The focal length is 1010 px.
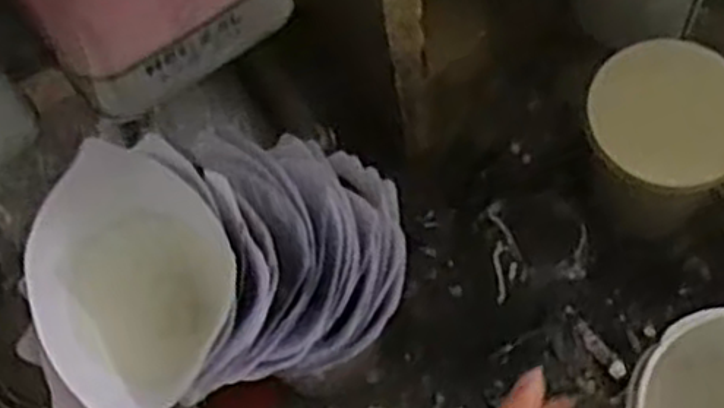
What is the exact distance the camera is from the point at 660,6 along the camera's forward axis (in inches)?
30.91

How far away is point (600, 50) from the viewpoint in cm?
82.2

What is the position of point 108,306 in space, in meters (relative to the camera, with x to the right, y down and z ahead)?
(-0.131, 0.054, 0.549)

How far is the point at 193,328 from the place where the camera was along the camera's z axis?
578mm

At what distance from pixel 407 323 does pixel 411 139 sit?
134 millimetres

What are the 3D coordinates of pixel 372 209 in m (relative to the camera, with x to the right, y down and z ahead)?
(0.007, 0.004, 0.592)

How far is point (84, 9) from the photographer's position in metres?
0.432

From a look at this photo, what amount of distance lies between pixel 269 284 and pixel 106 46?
0.161 m

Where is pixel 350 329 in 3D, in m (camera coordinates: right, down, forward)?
(-0.005, 0.072, 0.580)

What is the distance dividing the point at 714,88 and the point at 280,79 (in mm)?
303

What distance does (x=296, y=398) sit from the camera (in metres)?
0.703

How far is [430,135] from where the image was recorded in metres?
0.742

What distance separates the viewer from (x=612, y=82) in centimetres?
65.9

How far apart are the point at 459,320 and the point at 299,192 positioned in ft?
0.722

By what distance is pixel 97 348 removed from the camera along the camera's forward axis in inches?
21.17

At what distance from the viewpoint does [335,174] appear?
1.951ft
